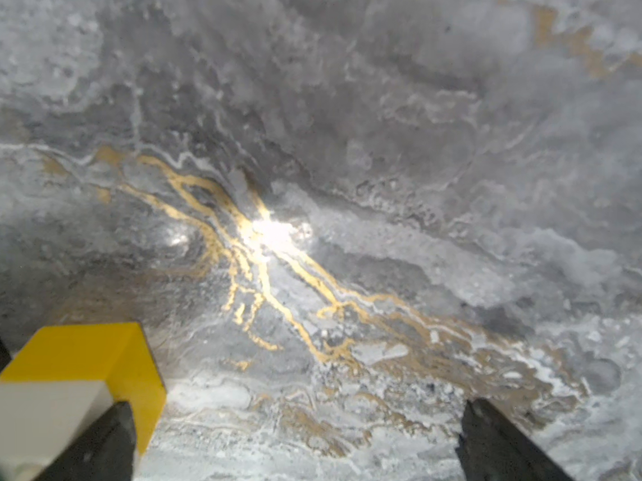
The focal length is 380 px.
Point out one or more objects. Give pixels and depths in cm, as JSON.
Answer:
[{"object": "yellow-and-white leg", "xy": [74, 371], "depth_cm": 9.6}]

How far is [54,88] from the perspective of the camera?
0.079m

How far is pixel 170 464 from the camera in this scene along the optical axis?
148mm

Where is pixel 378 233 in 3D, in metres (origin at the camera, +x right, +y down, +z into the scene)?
(0.014, -0.002, 0.096)

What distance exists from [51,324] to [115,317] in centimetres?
2.1

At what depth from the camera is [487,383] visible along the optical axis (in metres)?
0.122

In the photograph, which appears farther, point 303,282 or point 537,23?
point 303,282

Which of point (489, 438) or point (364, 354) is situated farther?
point (364, 354)

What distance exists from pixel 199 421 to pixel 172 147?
0.303 ft

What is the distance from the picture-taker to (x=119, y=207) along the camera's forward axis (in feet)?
0.307

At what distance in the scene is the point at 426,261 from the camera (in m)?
0.101

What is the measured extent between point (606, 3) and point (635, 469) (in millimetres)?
145

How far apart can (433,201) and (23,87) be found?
9.7 cm

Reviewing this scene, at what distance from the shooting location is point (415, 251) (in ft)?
0.325

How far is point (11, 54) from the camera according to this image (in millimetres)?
75

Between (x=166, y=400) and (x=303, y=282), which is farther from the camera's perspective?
(x=166, y=400)

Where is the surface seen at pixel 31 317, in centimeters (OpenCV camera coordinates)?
(-8.8, 2.2, 11.3)

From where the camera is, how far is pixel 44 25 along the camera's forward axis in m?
0.073
